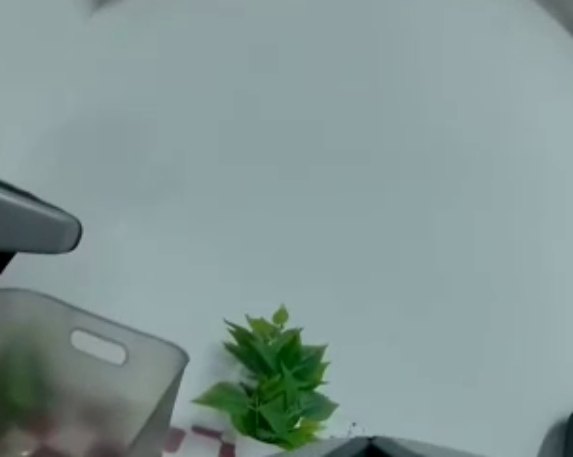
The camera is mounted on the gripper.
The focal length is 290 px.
* **pixel column 334, row 330 z distance from camera:** 55 cm
* **pixel column 511, row 387 depth from viewpoint:** 54 cm
* **camera-to-pixel column 452, row 69 distance:** 67 cm
* **pixel column 249, row 207 camera distance:** 59 cm
* **distance between pixel column 249, row 207 and pixel column 325, row 65:** 37 cm
* **Euclidean pixel column 511, row 387–pixel column 515, row 219:** 48 cm
* **depth to pixel column 325, row 65:** 64 cm
